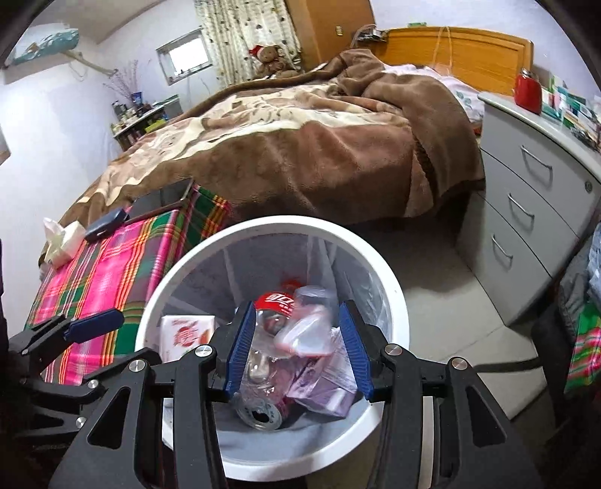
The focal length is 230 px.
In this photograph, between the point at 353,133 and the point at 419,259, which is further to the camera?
the point at 419,259

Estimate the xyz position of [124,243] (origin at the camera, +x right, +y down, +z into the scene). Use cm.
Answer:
(-27.8, -1.0, 30.3)

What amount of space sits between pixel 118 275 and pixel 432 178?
646mm

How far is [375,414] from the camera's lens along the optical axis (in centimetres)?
10.0

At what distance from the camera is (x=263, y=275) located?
0.268 metres

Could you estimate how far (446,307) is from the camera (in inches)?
22.83

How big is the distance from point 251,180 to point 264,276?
31.6 centimetres

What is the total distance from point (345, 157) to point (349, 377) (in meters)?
0.464

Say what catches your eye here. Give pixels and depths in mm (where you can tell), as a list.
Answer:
- clear plastic bag (308,331)
- pale purple flat packet (322,394): 138 mm
- aluminium can (259,413): 167 mm

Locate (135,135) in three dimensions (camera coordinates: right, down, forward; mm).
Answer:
(-1712, -1226, 1836)

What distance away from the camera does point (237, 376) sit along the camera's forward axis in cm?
7.5

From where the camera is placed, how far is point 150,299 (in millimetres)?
201

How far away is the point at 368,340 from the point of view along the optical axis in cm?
8.2

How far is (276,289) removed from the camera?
10.97 inches

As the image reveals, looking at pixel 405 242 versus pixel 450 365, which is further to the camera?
pixel 405 242

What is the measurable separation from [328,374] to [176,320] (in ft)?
0.435

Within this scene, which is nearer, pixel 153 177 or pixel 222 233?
pixel 222 233

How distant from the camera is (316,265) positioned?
0.794 feet
